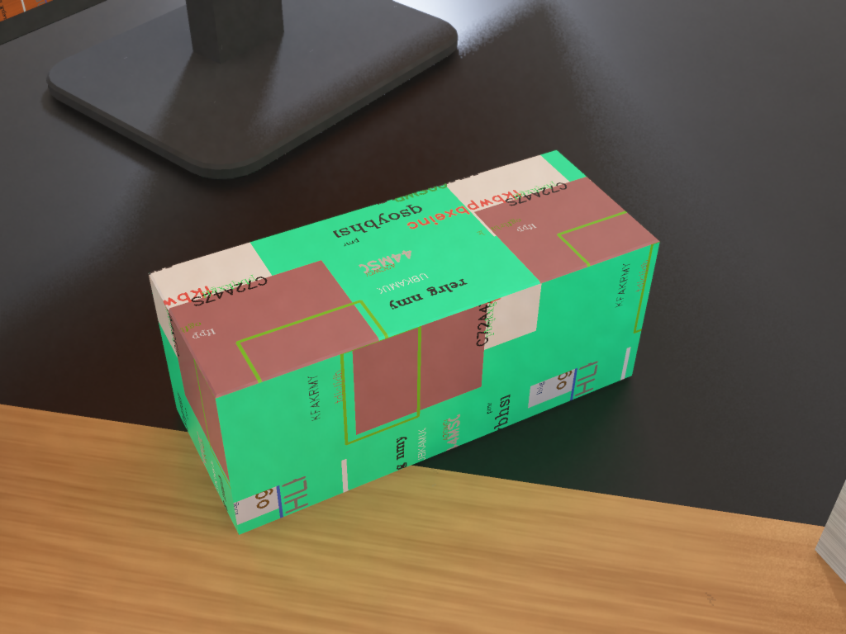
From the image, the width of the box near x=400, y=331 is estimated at 103 mm.
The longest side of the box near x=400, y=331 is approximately 199 mm.
